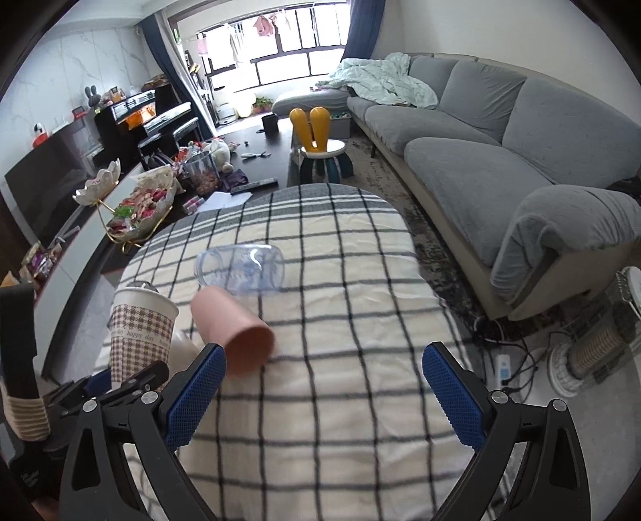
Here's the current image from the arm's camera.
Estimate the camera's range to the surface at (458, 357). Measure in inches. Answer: 9.7
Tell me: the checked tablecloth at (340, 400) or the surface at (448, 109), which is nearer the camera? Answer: checked tablecloth at (340, 400)
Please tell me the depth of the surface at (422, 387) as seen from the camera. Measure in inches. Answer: 9.1
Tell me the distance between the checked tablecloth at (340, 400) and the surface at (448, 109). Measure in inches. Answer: 71.4
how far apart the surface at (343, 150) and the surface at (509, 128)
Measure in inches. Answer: 37.6
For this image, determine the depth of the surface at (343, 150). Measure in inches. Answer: 50.2
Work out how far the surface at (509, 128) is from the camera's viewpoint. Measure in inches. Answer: 32.4
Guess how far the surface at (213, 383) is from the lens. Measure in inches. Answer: 3.7
